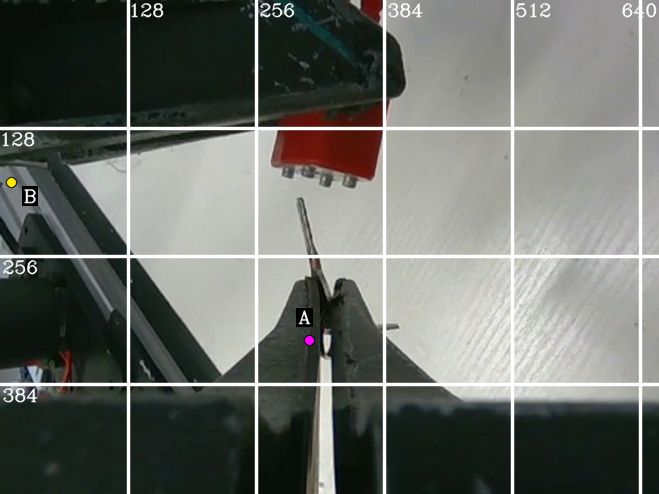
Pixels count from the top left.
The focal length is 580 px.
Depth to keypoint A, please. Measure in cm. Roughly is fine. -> 10 centimetres
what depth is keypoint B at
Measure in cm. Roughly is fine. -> 52 centimetres
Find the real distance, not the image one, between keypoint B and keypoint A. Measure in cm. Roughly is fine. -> 51 centimetres
